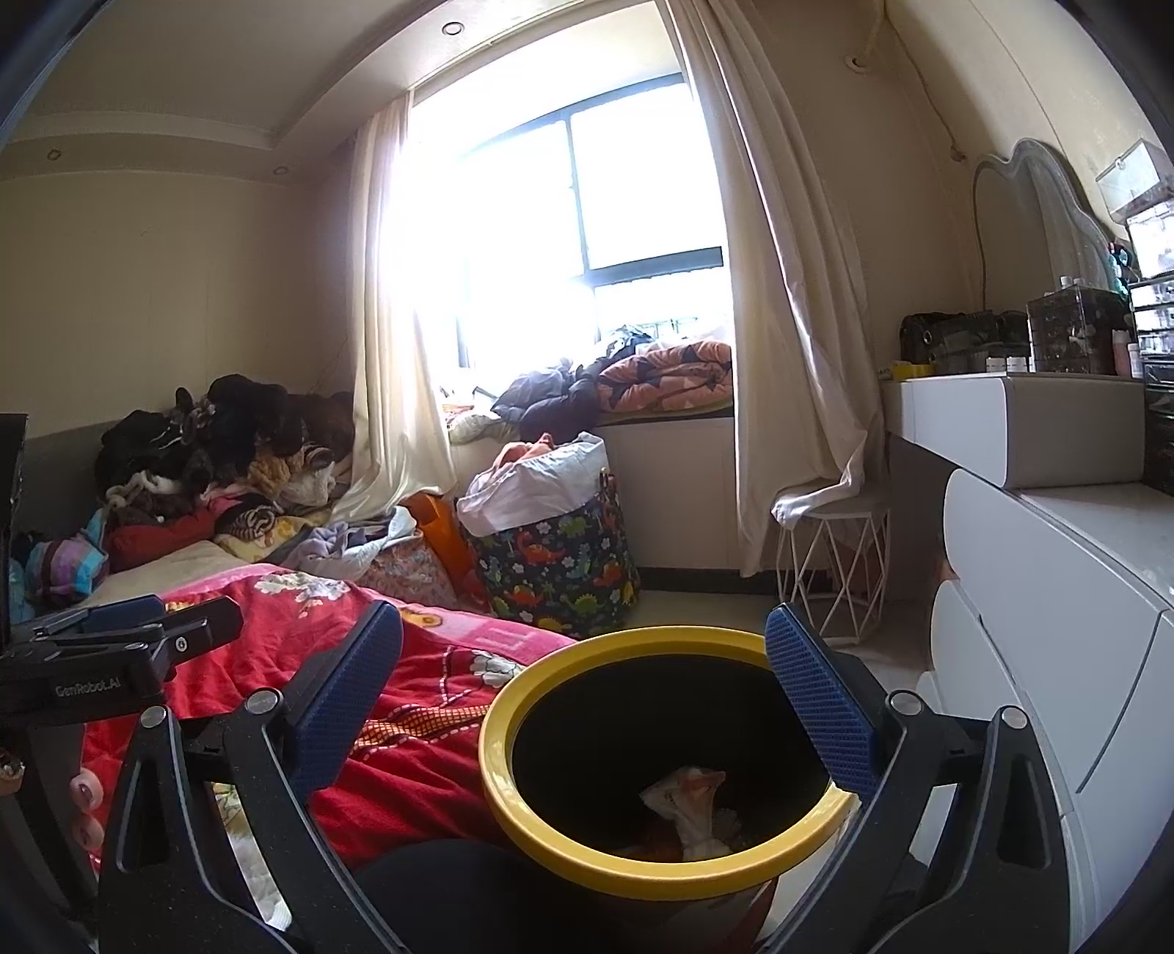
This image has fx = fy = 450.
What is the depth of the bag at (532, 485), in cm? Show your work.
Real span ≈ 18.5 cm
Opposite edges: (523, 460), (546, 519)
Span in pixels = √((546 - 523)² + (519 - 460)²) = 63 px
Depth = focal length · real span / span in pixels = 450 · 18.5 / 63 = 132.1 cm
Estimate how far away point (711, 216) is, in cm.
193.3
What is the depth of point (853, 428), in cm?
104.8
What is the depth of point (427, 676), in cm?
40.7
